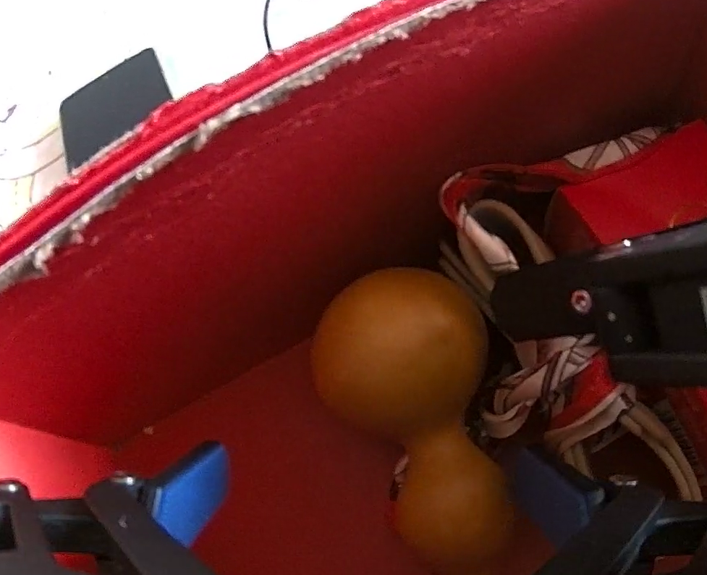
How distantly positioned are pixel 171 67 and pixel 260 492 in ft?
0.87

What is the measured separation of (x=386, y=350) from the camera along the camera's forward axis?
148 millimetres

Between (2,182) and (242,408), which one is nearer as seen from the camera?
(242,408)

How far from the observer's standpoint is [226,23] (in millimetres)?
325

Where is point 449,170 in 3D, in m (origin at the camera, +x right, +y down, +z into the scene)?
(0.029, -0.036, 0.162)

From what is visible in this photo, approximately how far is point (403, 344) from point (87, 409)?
0.380 ft

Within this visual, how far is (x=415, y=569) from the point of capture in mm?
175

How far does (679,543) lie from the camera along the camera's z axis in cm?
7.9

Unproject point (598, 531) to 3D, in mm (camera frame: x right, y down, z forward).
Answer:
(40, 39, 75)

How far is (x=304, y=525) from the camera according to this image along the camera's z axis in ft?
0.61

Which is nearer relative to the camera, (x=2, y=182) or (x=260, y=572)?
(x=260, y=572)

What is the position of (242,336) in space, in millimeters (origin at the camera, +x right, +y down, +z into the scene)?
(-39, 17, 188)

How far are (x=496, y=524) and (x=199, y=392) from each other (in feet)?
0.41

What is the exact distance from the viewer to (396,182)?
0.509ft

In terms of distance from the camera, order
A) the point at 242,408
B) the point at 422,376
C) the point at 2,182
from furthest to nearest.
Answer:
1. the point at 2,182
2. the point at 242,408
3. the point at 422,376

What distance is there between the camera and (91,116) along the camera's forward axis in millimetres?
297

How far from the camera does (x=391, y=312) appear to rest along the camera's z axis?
0.15 metres

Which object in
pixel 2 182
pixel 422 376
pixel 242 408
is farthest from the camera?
pixel 2 182

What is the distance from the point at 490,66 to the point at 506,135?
0.109 ft

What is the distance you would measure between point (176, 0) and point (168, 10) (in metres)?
0.01

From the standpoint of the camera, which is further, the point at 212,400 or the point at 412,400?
the point at 212,400

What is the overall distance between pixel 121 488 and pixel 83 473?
4.38 inches

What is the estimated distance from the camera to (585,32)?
0.432 ft
